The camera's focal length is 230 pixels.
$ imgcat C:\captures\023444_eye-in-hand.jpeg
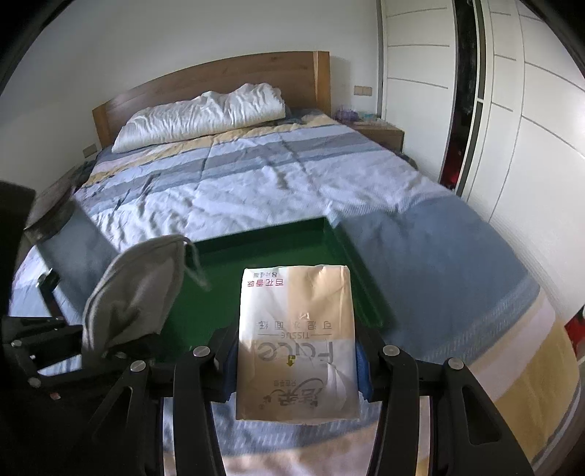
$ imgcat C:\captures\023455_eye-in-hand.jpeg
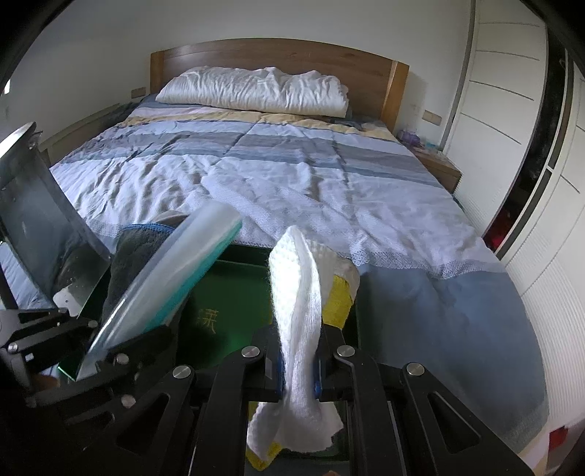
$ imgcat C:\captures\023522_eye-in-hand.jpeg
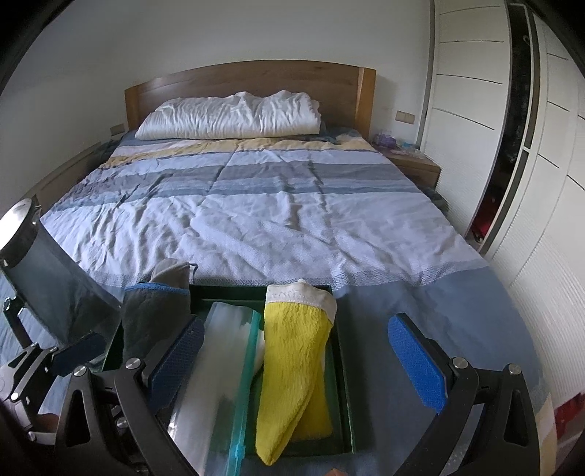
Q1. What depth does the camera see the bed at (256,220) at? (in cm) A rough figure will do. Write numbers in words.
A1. forty-seven centimetres

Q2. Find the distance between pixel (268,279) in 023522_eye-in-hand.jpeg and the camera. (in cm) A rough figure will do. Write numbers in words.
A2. thirty-five centimetres

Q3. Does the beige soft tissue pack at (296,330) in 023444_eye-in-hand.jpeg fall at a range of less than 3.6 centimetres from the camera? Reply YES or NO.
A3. NO

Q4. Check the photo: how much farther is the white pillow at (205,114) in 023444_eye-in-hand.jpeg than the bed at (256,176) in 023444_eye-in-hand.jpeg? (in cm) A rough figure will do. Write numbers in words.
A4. thirty-four centimetres

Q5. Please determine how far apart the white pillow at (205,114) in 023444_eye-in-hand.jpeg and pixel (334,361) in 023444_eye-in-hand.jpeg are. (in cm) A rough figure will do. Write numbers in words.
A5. one hundred thirty centimetres

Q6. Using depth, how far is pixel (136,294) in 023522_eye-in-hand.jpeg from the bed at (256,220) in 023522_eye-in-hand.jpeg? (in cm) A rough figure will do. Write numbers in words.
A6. thirty-one centimetres

